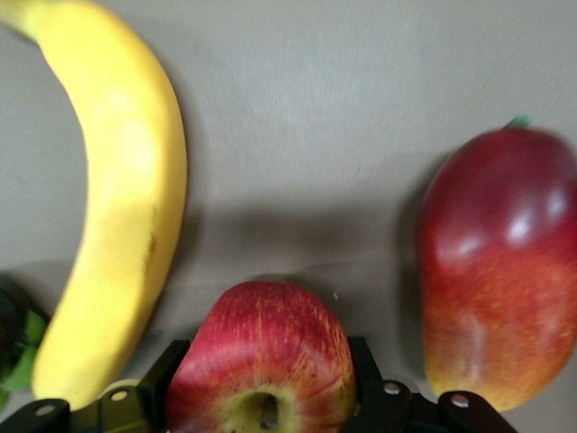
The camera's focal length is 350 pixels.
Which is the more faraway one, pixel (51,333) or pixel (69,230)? pixel (69,230)
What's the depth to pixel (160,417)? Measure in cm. 11.8
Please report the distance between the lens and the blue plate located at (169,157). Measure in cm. not in frame
